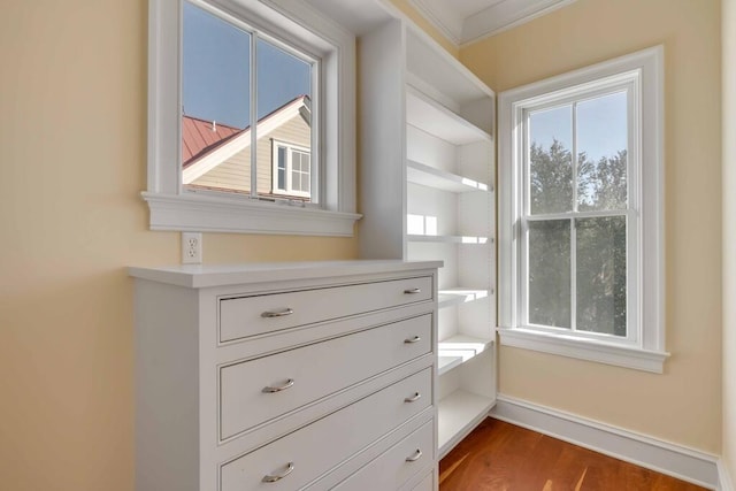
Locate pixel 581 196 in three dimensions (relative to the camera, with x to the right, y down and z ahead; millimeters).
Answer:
(1343, -311, 2270)

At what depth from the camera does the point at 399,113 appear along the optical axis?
1.75 m

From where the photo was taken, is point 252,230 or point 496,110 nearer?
point 252,230

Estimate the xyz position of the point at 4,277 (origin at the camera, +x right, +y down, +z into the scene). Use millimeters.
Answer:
(-933, 83, 924)

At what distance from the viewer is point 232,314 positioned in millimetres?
898

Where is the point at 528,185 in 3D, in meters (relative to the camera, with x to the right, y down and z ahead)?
(1.11, -0.41, 2.50)

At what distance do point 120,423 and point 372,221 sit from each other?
1.27 m

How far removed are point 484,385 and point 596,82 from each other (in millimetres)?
2083

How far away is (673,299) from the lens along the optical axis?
1.89 m

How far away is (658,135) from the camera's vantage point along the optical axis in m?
1.92

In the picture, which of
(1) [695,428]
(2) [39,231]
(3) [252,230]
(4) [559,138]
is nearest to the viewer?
(2) [39,231]

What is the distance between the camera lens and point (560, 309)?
2.35 m

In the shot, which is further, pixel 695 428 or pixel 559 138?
pixel 559 138

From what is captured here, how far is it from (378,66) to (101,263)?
1487 millimetres

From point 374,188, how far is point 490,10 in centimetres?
173

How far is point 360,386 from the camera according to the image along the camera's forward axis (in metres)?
1.23

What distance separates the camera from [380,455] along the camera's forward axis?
1.31m

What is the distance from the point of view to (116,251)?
1.10 m

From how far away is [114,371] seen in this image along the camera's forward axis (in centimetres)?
110

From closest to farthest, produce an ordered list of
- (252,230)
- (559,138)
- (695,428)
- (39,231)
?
(39,231) < (252,230) < (695,428) < (559,138)

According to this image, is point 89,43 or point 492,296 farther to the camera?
point 492,296

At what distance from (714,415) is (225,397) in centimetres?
232

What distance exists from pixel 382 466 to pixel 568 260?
68.4 inches
